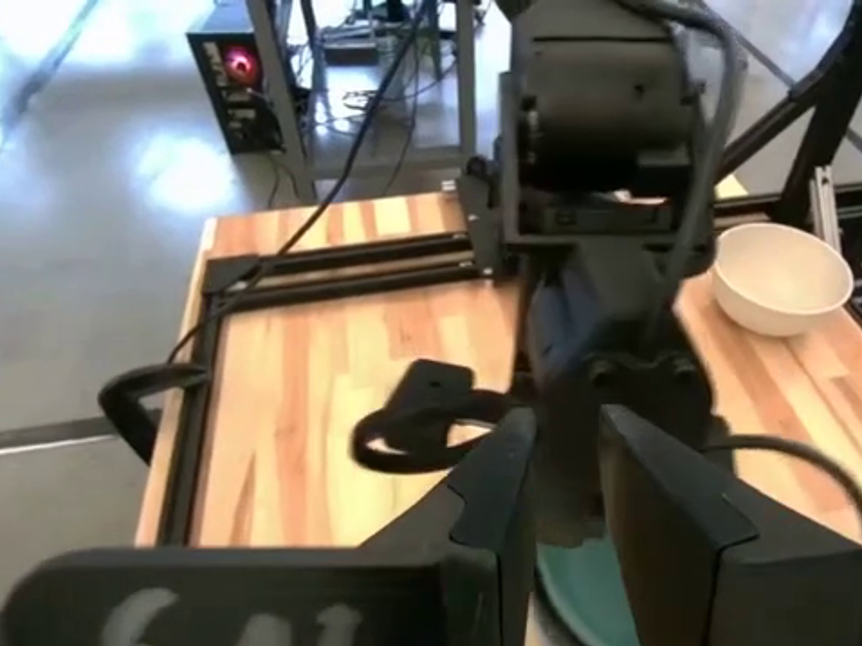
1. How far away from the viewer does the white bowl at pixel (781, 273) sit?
69.3 centimeters
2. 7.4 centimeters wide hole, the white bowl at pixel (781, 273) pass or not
nope
